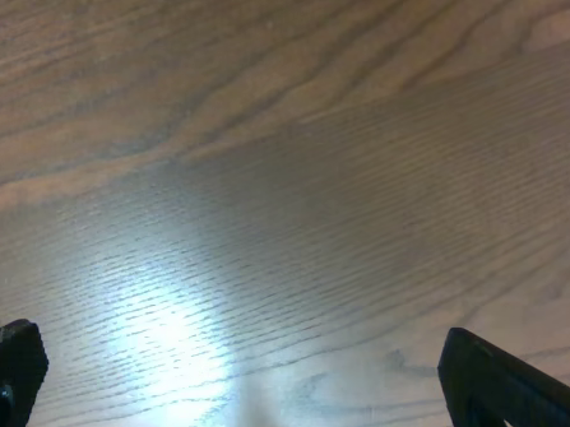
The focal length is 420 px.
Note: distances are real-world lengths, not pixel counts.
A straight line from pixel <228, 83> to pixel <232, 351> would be 0.184 m long.
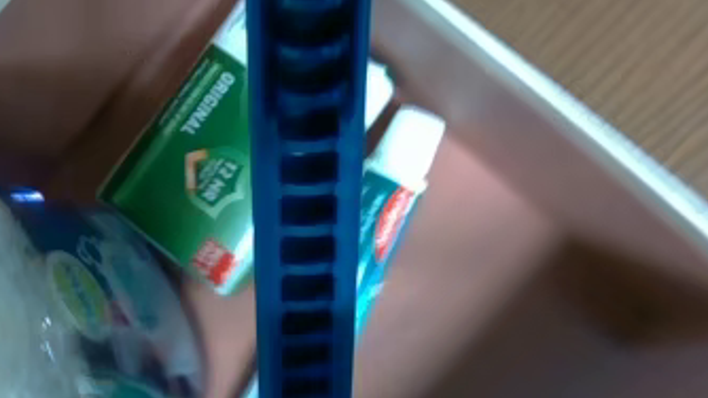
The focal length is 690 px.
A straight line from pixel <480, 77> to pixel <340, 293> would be 0.104 m long.
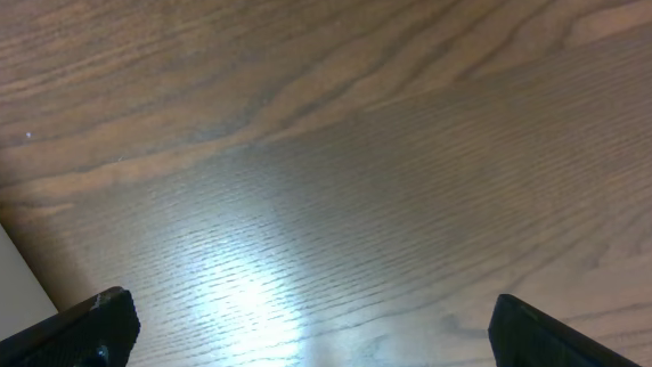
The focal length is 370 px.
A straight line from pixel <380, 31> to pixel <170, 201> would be 0.186 m long.
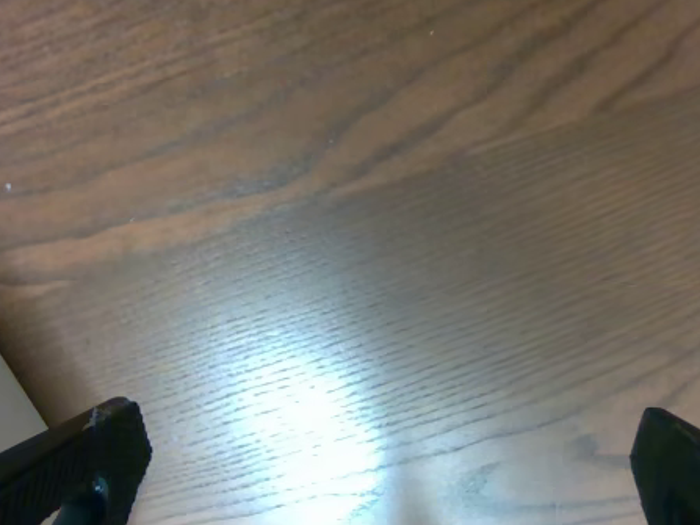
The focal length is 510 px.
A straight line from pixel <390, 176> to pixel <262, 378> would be 0.132 m long.
